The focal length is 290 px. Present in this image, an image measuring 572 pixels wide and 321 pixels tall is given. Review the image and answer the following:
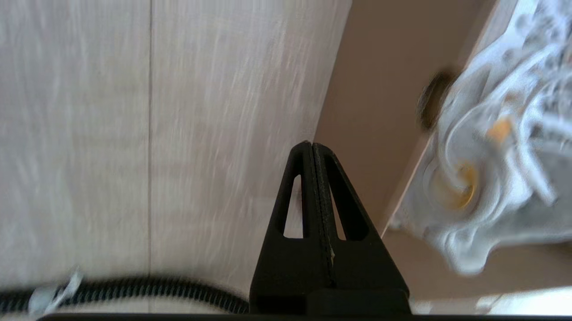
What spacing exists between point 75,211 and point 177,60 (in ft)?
0.504

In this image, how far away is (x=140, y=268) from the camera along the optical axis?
0.290 metres

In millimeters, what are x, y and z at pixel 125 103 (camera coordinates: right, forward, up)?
(-118, 211, 45)

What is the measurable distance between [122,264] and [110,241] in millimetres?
32

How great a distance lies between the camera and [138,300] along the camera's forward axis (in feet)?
1.011

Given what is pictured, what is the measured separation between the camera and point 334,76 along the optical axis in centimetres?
23.7

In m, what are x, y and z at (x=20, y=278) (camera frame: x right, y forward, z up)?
(-0.238, 0.258, -0.102)

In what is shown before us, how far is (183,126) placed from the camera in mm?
231

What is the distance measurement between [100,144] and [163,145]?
0.045 m

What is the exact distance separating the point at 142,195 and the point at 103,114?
0.248ft

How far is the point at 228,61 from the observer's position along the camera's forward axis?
0.217 meters

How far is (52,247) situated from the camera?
25.0 centimetres

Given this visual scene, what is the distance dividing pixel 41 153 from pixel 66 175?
0.023m

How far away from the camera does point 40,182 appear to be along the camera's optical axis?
0.722 ft

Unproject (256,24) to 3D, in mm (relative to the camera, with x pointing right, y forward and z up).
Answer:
(-22, 210, 102)

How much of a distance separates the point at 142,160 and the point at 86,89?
64 mm

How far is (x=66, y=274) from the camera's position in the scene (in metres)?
0.269

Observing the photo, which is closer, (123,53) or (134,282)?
(123,53)

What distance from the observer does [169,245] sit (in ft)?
0.935

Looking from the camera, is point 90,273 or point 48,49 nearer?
point 48,49

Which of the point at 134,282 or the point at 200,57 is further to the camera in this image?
the point at 134,282
